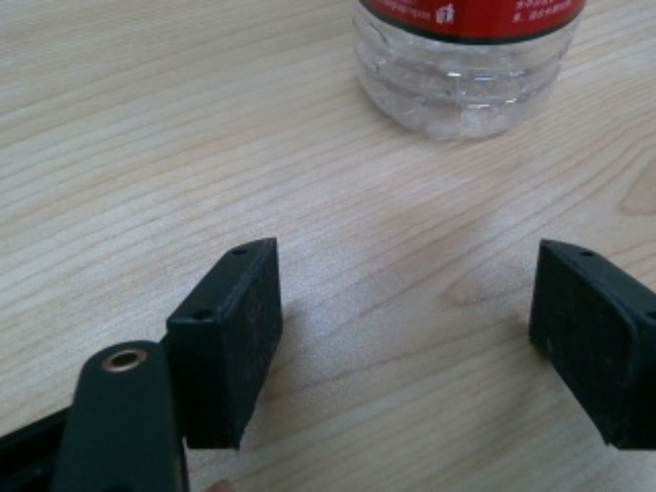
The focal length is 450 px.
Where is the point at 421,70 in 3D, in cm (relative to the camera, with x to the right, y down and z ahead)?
(2.5, -4.6, 11.5)

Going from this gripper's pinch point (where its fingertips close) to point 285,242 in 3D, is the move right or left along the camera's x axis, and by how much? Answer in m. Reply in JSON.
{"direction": "left", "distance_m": 0.030}

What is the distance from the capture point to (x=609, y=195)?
4.79 inches

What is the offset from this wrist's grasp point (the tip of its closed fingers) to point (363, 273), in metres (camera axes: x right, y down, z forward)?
(-0.010, 0.000, 0.003)

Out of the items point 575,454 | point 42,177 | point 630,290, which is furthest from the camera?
point 42,177

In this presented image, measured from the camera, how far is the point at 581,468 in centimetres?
9.0

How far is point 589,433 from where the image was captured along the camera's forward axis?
93 mm

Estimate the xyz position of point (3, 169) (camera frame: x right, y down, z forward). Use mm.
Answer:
(-97, -23, 142)

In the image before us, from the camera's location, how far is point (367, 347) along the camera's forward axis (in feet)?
0.348

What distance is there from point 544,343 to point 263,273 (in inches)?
2.48

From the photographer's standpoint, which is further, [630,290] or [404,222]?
[404,222]

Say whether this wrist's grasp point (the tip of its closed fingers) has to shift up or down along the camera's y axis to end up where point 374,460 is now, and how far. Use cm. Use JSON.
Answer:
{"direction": "down", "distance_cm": 3.8}

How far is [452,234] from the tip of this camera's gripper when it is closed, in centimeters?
2.0

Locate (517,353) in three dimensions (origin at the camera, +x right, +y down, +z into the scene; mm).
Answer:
(45, 26, 102)

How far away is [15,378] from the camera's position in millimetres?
109

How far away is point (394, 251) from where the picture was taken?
0.118 metres

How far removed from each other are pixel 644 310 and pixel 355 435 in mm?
62

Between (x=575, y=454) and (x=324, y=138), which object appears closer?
(x=575, y=454)

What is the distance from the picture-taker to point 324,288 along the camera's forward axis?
114mm

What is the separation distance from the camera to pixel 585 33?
158 mm

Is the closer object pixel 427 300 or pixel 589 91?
pixel 427 300

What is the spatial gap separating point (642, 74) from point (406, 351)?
0.131 meters

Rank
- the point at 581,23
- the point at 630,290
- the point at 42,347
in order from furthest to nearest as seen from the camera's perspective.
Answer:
1. the point at 581,23
2. the point at 42,347
3. the point at 630,290

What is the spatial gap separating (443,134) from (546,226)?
40mm

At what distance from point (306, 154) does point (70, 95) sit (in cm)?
8.5

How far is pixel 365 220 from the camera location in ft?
0.405

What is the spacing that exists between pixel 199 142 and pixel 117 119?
30 mm
